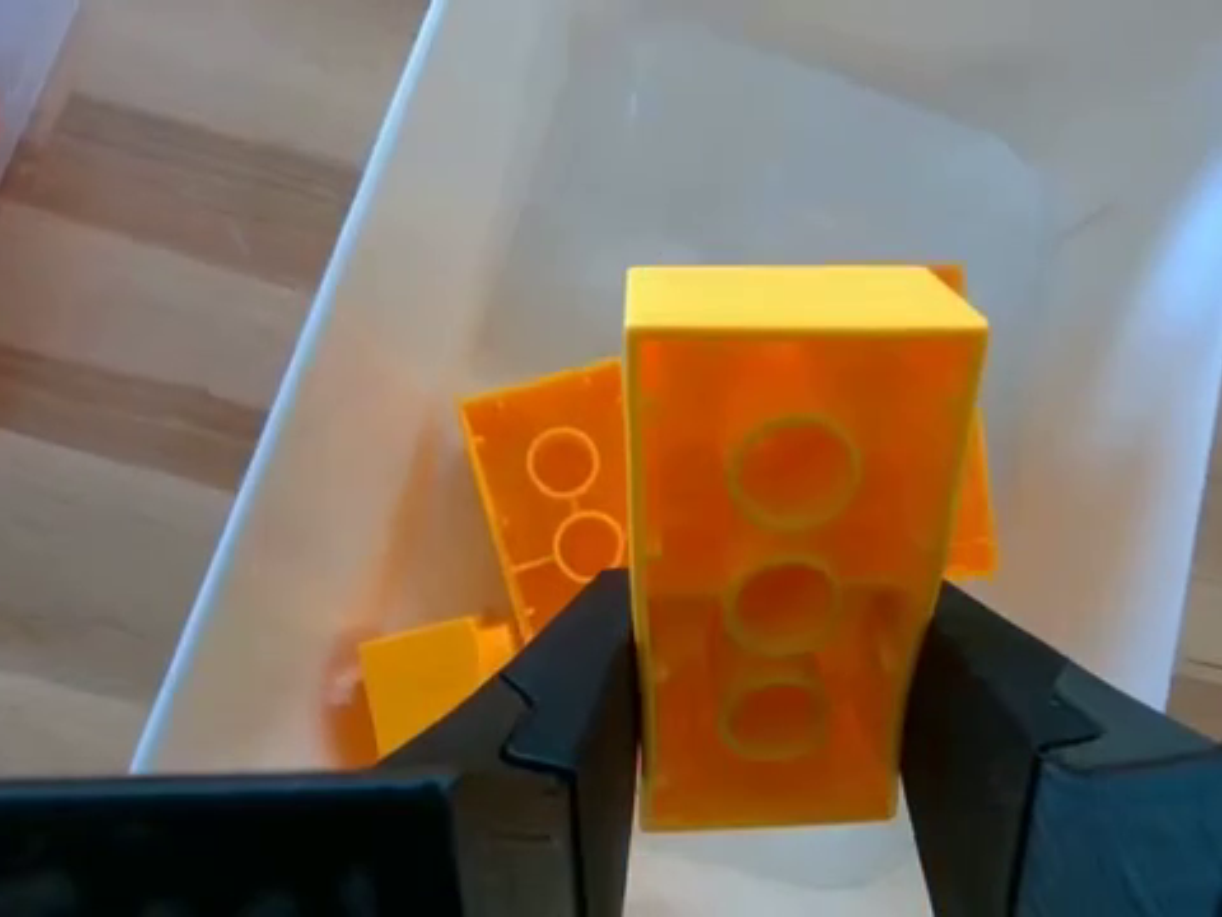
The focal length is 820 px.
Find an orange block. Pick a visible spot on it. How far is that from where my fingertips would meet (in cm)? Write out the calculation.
Where the fingertips would meet: pixel (755, 601), depth ≈ 10.9 cm
Orange block: pixel (795, 485), depth ≈ 7.6 cm
Ahead = object depth − fingertip depth = 7.6 − 10.9 = -3.3 cm
Right of the fingertips ≈ 0.1 cm
Down from the fingertips ≈ -1.6 cm
Distance = √(ahead² + right² + down²) = √((-3.3)² + 0.1² + (-1.6)²) = 3.7 cm
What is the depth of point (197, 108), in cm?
17.7
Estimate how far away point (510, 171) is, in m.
0.183
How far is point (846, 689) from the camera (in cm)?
8.6
